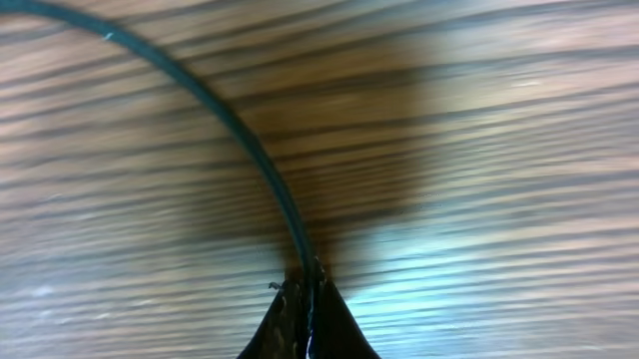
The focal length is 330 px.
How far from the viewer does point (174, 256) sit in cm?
9.3

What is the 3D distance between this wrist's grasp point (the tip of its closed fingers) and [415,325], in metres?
0.033

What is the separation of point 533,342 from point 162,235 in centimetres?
11.7

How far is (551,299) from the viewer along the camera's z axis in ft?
0.307

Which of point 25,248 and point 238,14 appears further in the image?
point 25,248

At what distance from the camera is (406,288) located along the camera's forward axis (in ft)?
0.309

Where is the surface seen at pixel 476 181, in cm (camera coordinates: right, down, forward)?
(4.0, 0.1, 8.1)

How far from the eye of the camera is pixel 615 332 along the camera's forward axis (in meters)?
0.097

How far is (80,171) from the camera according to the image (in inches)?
3.33

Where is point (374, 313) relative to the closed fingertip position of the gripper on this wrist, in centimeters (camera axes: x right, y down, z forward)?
(1.8, 0.6, 0.3)

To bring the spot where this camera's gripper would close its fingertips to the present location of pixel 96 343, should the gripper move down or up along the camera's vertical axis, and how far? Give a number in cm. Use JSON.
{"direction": "down", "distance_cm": 2.1}

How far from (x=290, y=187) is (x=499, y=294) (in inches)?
2.71

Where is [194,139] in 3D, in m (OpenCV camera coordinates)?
(-0.030, -0.010, 0.080)

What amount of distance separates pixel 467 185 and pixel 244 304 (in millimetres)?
73

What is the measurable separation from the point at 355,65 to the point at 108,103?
0.197ft

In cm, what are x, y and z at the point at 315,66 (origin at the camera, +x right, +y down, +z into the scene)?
(0.0, -2.5, 7.3)

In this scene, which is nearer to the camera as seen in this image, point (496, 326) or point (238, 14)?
point (238, 14)

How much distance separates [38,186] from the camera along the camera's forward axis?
0.087 m

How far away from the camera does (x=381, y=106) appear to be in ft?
0.248

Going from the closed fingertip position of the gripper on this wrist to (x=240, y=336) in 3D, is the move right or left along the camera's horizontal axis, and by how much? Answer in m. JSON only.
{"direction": "left", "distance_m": 0.024}

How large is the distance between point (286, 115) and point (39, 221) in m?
0.078

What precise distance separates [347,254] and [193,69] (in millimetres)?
62

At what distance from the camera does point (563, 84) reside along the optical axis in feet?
0.236

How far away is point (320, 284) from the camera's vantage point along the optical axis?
87 millimetres
